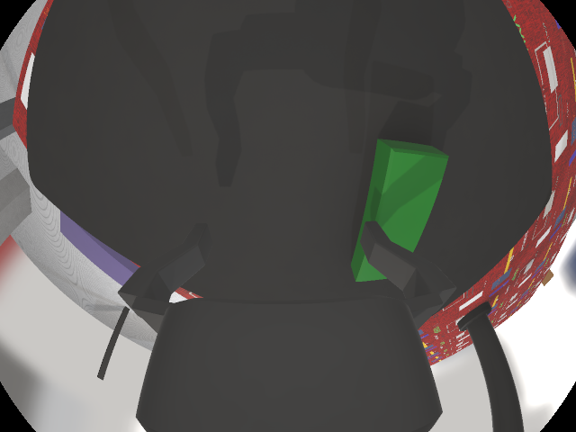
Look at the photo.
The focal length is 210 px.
dist the block at (400, 196) to the spot at (146, 205)?
Answer:
It comes to 0.166m.
If you measured straight from the spot at (220, 227) to the spot at (195, 290) with a ruler, what would you get?
Answer:
Approximately 0.092m.
More than 0.04m between the camera and the block at (400, 196)? (yes/no)
Answer:
yes
For this photo, is the spot at (57, 238) or the spot at (429, 133) closer to the camera?
Answer:
The closer one is the spot at (429, 133).
